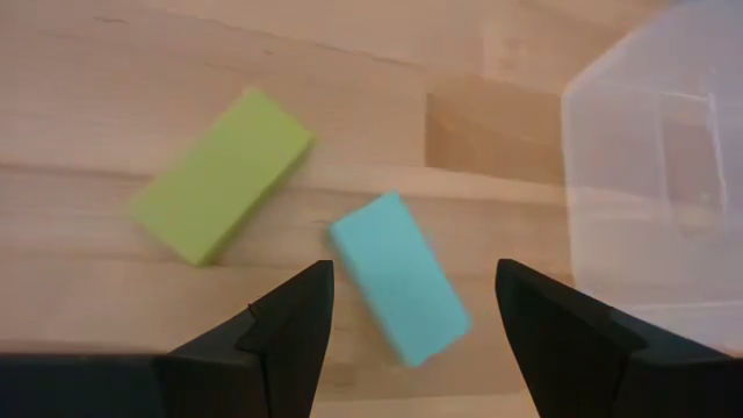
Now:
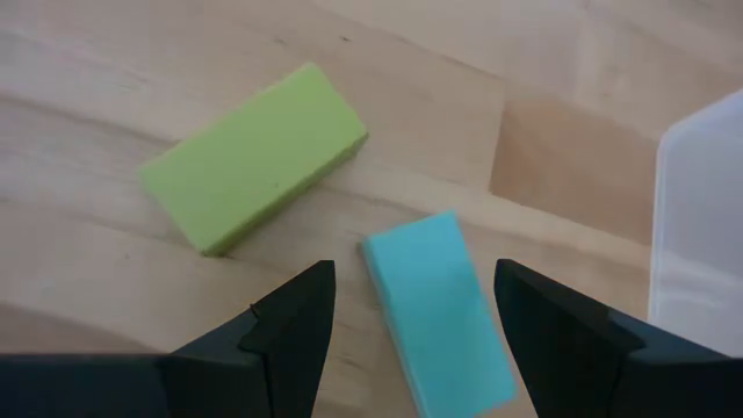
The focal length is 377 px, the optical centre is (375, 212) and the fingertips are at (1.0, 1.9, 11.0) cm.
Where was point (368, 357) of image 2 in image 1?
[351, 322]
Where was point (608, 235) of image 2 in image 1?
[529, 184]
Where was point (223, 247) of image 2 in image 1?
[213, 257]
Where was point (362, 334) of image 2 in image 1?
[342, 305]
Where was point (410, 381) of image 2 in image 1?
[388, 337]
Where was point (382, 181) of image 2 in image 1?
[332, 174]
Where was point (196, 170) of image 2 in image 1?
[177, 198]
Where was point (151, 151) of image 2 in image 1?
[133, 187]
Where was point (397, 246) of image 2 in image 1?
[358, 229]
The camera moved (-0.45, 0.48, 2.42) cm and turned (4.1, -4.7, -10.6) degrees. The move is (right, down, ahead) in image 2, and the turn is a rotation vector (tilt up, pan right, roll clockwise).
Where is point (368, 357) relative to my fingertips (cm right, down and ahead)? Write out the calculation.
Match in image 1: (351, 322)
Lens distortion: small
With the camera's turn undone = (351, 322) rotated by (-4.1, 4.7, 10.6) degrees = (359, 348)
Disparity in x = 359 - 368 = -9 px, too small to triangulate
Depth by eye ~ 12.4 cm
Right of the camera = (x - centre x) * depth / focal length = (368 - 375) * 12.4 / 377 = -0.2 cm
Down from the camera = (y - centre y) * depth / focal length = (357 - 212) * 12.4 / 377 = 4.8 cm
From the fingertips = (right, down, depth) - fingertips = (-0.2, 4.8, 12.4) - (1.0, 1.9, 11.0) = (-1.2, 2.9, 1.4) cm
Between the fingers? no
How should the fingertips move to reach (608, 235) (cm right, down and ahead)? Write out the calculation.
Match in image 1: (529, 184)
Lens distortion: small
With the camera's turn undone = (529, 184) rotated by (-4.1, 4.7, 10.6) degrees = (566, 243)
Disparity in x = 566 - 608 = -42 px
Pixels from centre = 566 - 375 = 191 px
Depth = (focal length * move right - pixels from centre * move ahead) / disparity = (377 * (-0.45) - 191 * 2.42) / (-42) = (-169.65 - 462.22) / (-42) = -631.87 / (-42) = 15.0 cm
Right of the camera = (x - centre x) * depth / focal length = (608 - 375) * 15.0 / 377 = 9.3 cm
Down from the camera = (y - centre y) * depth / focal length = (235 - 212) * 15.0 / 377 = 0.9 cm
From the fingertips = (right, down, depth) - fingertips = (9.3, 0.9, 15.0) - (1.0, 1.9, 11.0) = (8.3, -1.0, 4.0) cm
Between the fingers? no
